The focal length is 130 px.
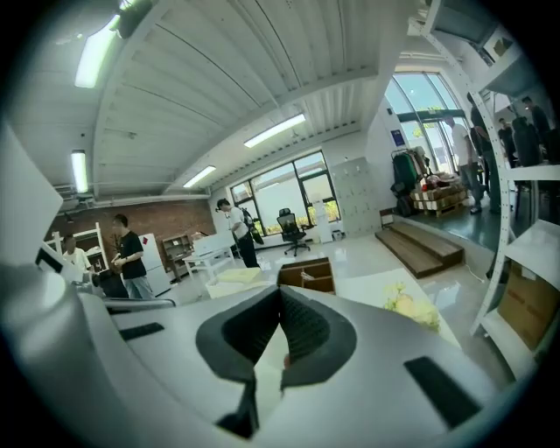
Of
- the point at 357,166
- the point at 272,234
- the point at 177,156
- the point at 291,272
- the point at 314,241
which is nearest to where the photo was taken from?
the point at 291,272

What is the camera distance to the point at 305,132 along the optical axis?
2.96 m

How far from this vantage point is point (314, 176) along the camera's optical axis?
3.71 m

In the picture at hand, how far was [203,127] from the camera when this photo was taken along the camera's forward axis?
1.78 metres

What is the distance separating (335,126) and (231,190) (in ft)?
13.37

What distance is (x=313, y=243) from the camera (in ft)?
11.27

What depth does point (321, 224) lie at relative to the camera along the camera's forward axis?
315.6cm

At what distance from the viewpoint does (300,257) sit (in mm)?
2777

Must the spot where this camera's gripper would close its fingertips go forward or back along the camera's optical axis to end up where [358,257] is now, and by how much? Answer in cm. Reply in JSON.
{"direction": "forward", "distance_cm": 183.5}

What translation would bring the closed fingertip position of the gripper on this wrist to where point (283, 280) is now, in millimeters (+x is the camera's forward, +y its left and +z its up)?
(371, -24, -170)

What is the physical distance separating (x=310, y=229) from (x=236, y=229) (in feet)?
7.17

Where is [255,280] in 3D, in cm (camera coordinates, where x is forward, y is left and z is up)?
(45.8, 8.7, -21.5)

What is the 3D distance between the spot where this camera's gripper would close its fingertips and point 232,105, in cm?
244.0

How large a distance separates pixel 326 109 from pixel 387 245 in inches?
112.35

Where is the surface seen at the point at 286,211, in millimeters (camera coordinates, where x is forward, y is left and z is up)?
(3505, -187, 284)

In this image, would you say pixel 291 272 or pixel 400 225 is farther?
pixel 400 225

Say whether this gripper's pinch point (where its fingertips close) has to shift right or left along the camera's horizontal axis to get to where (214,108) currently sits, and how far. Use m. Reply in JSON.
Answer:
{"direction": "left", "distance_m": 0.966}

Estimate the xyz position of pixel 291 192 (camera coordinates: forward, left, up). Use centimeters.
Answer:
(405.5, -38.4, 93.5)

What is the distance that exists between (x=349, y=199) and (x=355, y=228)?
28.32 inches

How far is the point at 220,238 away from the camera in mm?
2040

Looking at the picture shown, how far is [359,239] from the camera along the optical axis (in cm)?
265.4

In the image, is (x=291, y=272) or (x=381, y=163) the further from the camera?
(x=381, y=163)

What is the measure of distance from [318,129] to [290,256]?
3.27 m

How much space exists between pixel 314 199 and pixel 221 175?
322.6 centimetres

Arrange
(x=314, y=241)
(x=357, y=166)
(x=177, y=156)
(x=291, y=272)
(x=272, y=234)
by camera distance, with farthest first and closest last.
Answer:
(x=272, y=234)
(x=314, y=241)
(x=357, y=166)
(x=177, y=156)
(x=291, y=272)

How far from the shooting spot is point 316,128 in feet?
9.31

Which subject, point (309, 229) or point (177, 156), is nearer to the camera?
point (177, 156)
